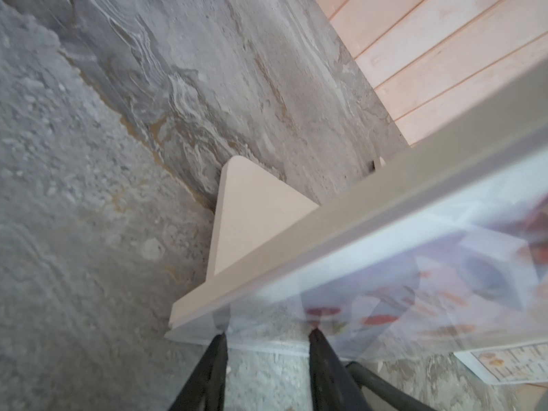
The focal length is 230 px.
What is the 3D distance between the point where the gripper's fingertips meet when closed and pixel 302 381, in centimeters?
7.7

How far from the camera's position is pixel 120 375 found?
89 mm

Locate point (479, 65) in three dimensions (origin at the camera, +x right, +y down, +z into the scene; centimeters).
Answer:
(30.8, -19.6, 35.7)

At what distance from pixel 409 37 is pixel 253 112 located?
1.027 ft

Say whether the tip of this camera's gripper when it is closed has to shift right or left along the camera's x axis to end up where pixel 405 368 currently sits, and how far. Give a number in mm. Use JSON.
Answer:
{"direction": "right", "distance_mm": 135}

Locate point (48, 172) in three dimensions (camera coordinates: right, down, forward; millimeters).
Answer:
(-91, -12, 90)

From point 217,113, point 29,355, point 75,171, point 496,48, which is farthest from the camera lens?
point 496,48

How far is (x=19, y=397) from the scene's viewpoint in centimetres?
7.1

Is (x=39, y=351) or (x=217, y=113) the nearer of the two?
(x=39, y=351)

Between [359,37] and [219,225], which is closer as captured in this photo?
[219,225]

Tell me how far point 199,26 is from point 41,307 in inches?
7.04

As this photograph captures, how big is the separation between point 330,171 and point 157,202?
0.549 feet

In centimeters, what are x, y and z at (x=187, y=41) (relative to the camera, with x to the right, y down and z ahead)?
(-5.8, -10.2, 15.4)

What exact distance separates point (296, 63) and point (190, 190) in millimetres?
186

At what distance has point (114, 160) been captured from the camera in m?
0.11

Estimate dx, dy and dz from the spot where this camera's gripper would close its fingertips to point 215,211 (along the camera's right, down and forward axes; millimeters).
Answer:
(-31, -49, 37)

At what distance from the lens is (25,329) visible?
0.248ft

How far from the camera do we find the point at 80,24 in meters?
0.11

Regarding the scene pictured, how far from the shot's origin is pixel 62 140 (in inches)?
3.78

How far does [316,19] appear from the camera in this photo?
307 millimetres

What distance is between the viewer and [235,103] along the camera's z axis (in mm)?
169

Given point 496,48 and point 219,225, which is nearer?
point 219,225

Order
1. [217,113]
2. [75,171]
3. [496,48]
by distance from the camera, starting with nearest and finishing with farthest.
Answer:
[75,171] < [217,113] < [496,48]

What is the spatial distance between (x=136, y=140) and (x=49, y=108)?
0.03 metres

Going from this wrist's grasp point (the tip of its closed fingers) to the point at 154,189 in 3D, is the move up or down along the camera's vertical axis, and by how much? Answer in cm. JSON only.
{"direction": "up", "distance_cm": 6.0}

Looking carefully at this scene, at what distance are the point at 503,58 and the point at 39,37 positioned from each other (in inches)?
20.30

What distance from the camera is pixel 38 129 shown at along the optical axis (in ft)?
0.30
